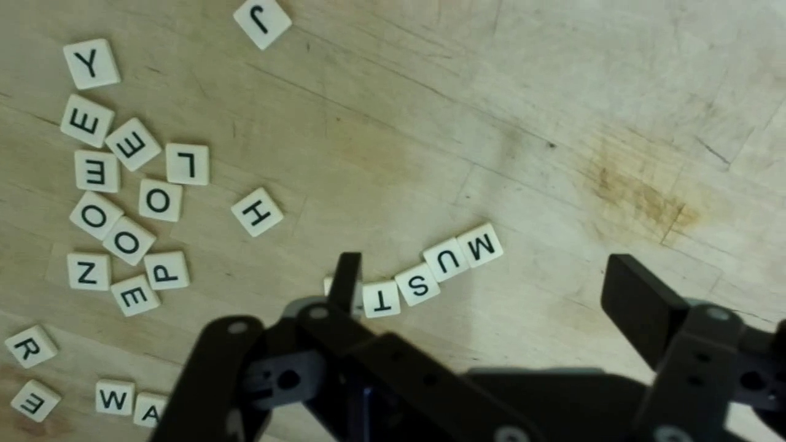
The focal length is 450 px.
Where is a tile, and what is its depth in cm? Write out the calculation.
Position in the image: (88, 54)
Endpoints: (70, 71), (113, 57)
Size in the image = sqrt((113 - 70)^2 + (71 - 57)^2) = 45 px
Physical size ≈ 2.0 cm
Depth = focal length * physical size / size in the image = 450 * 2.0 / 45 = 20.0 cm
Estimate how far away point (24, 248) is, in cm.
22.3
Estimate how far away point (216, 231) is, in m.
0.224
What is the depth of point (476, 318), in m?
0.241
